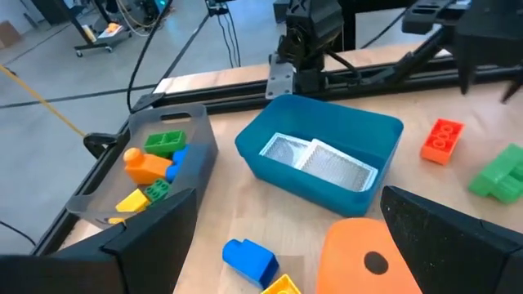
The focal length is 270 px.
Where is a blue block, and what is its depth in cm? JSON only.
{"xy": [248, 260], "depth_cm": 27.2}
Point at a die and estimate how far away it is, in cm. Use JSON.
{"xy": [364, 257], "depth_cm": 20.3}
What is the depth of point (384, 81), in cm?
44.7
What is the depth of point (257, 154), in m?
0.330
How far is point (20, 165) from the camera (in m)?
2.181
